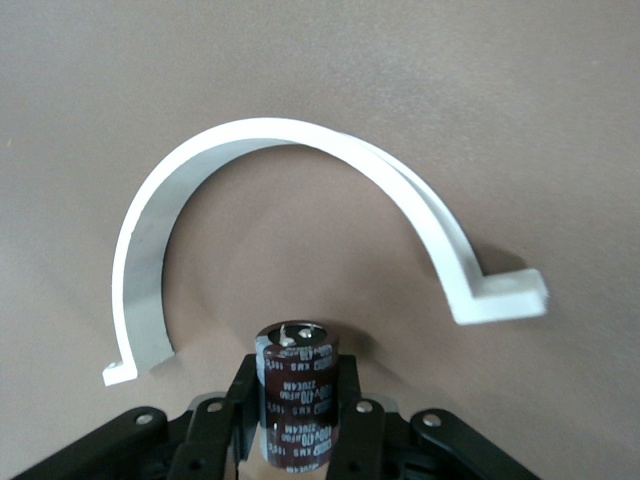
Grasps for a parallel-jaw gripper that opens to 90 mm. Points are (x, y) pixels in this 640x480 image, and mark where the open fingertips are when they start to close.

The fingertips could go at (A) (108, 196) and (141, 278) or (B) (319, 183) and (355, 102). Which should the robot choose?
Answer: B

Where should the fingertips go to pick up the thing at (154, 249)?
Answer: [[220, 110], [242, 181]]

